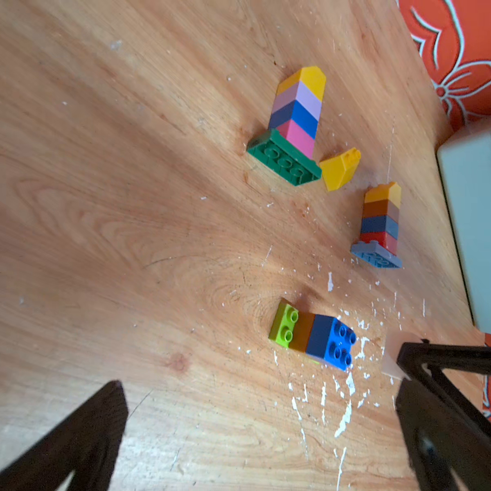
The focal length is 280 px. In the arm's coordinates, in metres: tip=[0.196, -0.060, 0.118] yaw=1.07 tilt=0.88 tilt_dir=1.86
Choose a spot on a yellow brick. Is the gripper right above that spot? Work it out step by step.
Yellow brick: at (338, 167)
Where the gripper would land: (152, 337)
Gap right in the image ≈ 0.175 m
Gap up in the image ≈ 0.137 m
Image right, in the arm's axes = (cos(yaw), sin(yaw)) = (cos(1.07), sin(1.07)) = (0.480, 0.877)
Image up, in the arm's axes = (-sin(yaw), cos(yaw)) = (-0.877, 0.480)
Move = gap right × image right + gap up × image up = 0.175 × (0.480, 0.877) + 0.137 × (-0.877, 0.480) = (-0.036, 0.219) m
Goal = tip + move = (0.196, -0.060) + (-0.036, 0.219) = (0.160, 0.159) m
Length of the move = √((-0.036)² + 0.219²) = 0.222 m
Lined up (within 0.02 m)? 0.222 ≥ 0.02, so no
